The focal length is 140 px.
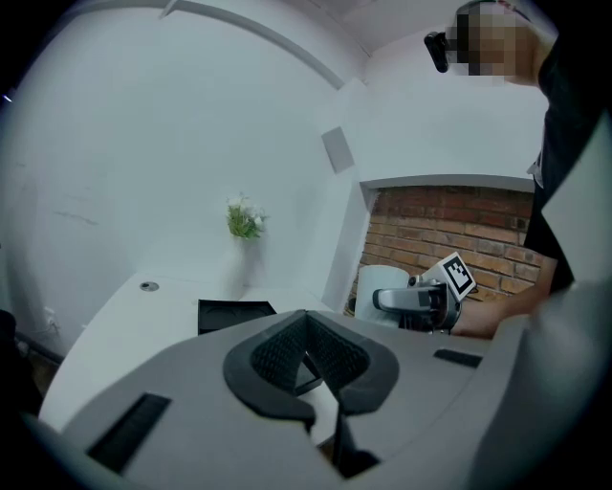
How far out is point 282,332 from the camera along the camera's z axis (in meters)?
0.078

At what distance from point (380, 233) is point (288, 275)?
1.748 feet

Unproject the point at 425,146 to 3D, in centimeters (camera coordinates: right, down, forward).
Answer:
(50.9, -41.7, 44.1)

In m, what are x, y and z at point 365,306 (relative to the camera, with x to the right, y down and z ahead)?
(0.083, 0.086, 0.182)

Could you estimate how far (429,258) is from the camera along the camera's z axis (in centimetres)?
50.9

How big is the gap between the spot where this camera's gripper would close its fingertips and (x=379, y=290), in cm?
9.8

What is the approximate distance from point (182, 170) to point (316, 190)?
1.987 feet

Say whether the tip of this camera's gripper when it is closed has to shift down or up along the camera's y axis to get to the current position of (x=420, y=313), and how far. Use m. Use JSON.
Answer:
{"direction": "down", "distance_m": 0.036}

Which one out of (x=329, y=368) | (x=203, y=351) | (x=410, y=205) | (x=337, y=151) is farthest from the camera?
(x=337, y=151)

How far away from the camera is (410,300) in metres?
0.149

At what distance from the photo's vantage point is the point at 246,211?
1.492 feet

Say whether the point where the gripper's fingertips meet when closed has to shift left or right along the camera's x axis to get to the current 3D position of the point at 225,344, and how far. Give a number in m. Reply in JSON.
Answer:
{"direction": "left", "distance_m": 0.049}

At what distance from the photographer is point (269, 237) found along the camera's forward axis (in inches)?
25.29

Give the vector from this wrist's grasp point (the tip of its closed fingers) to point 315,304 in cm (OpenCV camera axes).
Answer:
(3.6, 22.8, 53.0)

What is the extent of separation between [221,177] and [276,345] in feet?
1.974

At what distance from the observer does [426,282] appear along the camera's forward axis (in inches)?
7.45

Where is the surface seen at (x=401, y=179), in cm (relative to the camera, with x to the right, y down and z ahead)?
(42.7, -29.1, 54.7)

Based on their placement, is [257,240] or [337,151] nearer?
[257,240]

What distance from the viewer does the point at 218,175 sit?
0.474 metres

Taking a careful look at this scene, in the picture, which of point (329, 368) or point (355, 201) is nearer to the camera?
point (329, 368)

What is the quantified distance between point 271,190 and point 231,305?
47.9cm

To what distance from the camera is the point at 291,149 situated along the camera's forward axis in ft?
2.022

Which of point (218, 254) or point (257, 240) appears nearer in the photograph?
point (218, 254)

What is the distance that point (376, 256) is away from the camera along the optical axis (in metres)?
0.716

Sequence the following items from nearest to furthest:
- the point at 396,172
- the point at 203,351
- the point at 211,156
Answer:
the point at 203,351
the point at 211,156
the point at 396,172

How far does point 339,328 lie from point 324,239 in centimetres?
68.2

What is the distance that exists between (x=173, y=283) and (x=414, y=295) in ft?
2.244
